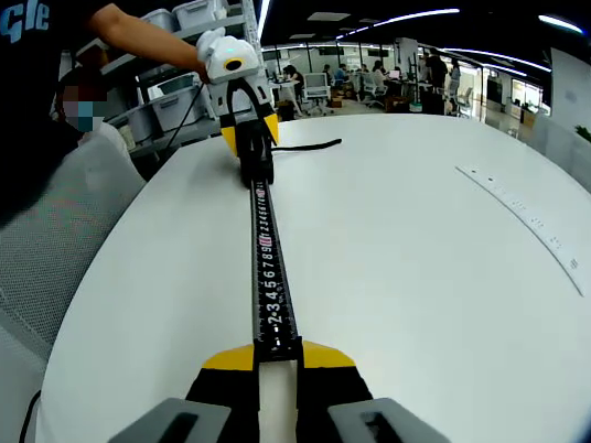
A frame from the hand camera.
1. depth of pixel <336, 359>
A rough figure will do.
8 cm, roughly.
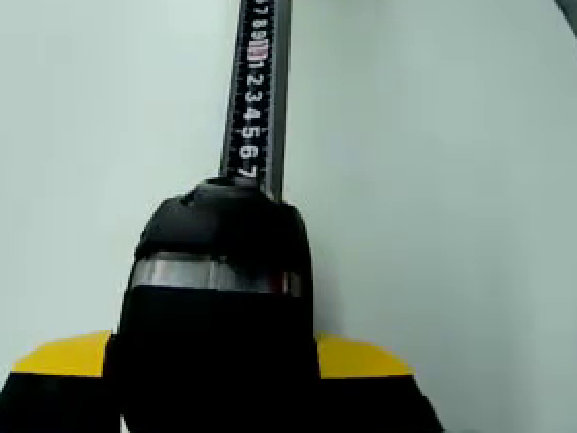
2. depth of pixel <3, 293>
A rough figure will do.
16 cm, roughly.
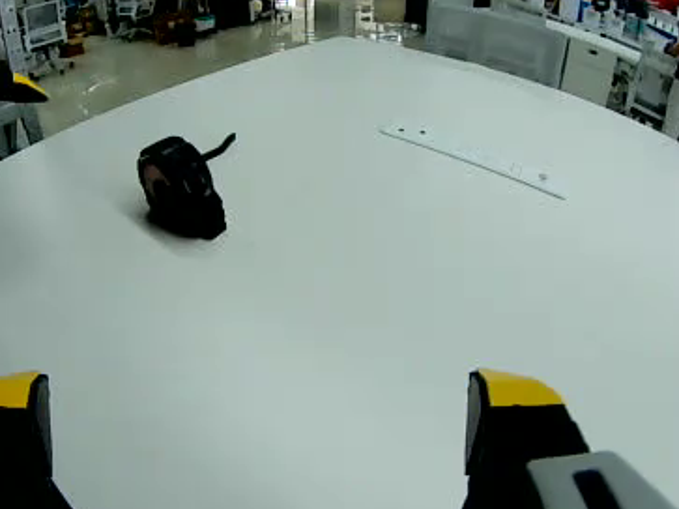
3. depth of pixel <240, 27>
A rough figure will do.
445 cm, roughly.
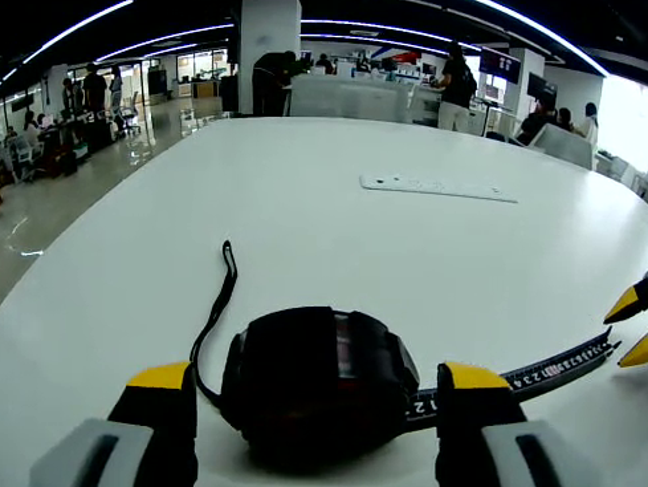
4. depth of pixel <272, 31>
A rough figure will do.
402 cm, roughly.
